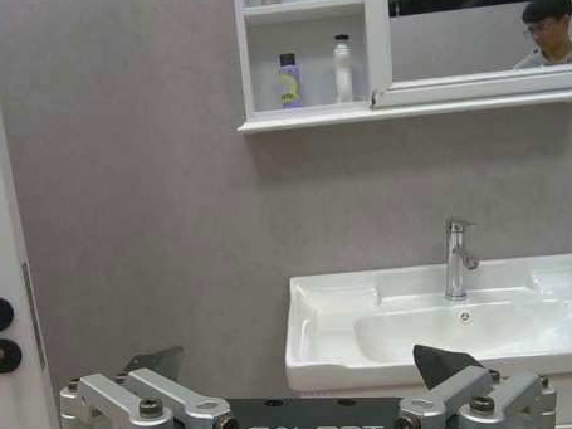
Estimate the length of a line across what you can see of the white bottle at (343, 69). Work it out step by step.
True size ≈ 1.9 cm
Edge pixels: (341, 35), (345, 102)
Size in pixels = sqrt((345 - 341)^2 + (102 - 35)^2) = 67 px
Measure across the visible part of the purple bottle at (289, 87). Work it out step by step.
True size ≈ 1.5 cm
Edge pixels: (286, 53), (291, 107)
Size in pixels = sqrt((291 - 286)^2 + (107 - 53)^2) = 54 px
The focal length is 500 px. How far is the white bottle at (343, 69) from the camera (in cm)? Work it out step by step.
Depth = focal length * true size / size in pixels = 500 * 1.9 / 67 = 14.2 cm
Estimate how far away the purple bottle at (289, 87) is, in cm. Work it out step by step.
Depth = focal length * true size / size in pixels = 500 * 1.5 / 54 = 13.9 cm
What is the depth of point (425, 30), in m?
0.139
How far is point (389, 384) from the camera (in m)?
0.119
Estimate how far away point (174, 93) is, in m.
0.143
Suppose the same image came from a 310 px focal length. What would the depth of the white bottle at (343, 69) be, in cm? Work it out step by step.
Depth = focal length * true size / size in pixels = 310 * 1.9 / 67 = 8.8 cm
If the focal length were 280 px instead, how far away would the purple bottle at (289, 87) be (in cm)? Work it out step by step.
Depth = focal length * true size / size in pixels = 280 * 1.5 / 54 = 7.8 cm
